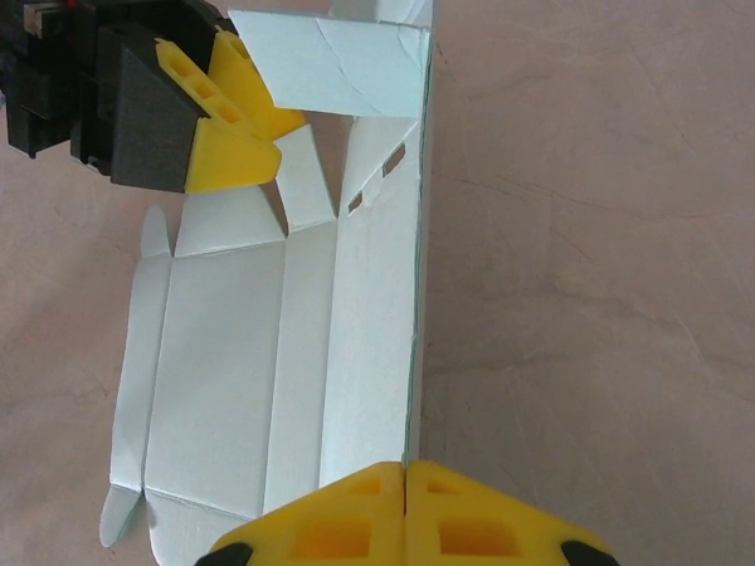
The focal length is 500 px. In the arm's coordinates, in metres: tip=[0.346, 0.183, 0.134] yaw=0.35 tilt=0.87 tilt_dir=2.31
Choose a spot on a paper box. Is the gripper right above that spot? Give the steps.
Paper box: at (269, 380)
Spot straight below the gripper: (531, 479)
Gap right in the image ≈ -0.127 m
Gap up in the image ≈ 0.049 m
Image right, in the arm's axes = (cos(yaw), sin(yaw)) = (cos(0.35), sin(0.35)) = (0.939, 0.343)
Image up, in the arm's axes = (-sin(yaw), cos(yaw)) = (-0.343, 0.939)
Move = gap right * image right + gap up * image up = -0.127 * (0.939, 0.343) + 0.049 * (-0.343, 0.939) = (-0.136, 0.002) m
New position = tip + move = (0.346, 0.183) + (-0.136, 0.002) = (0.210, 0.185) m
Length of the move = sqrt((-0.136)^2 + 0.002^2) = 0.136 m
Lined up (within 0.02 m)? 0.136 >= 0.02, so no
